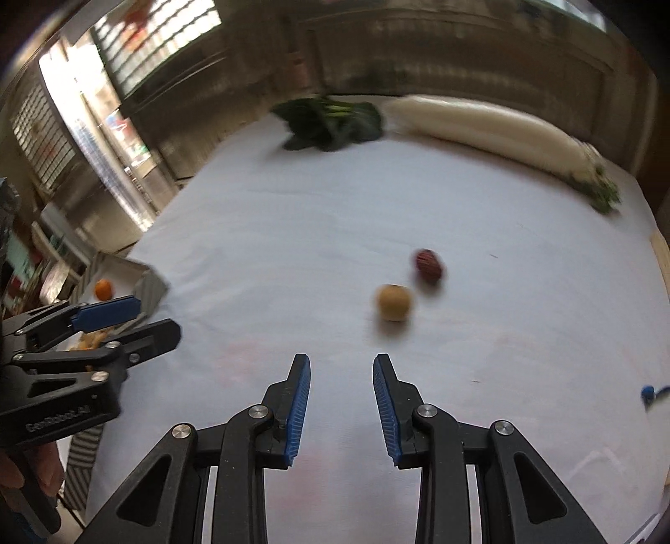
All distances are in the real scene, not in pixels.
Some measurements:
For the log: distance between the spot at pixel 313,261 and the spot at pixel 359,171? About 13.6 cm
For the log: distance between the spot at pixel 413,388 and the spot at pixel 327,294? About 11.5 cm
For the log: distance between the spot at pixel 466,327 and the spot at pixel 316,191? About 20.6 cm
